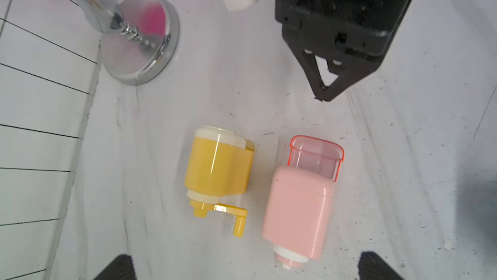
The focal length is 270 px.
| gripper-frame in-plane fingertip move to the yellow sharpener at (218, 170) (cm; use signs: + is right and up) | [-1.0, -7.9] |
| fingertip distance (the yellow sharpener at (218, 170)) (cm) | 16.8 |
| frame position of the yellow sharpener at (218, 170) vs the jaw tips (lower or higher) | higher |
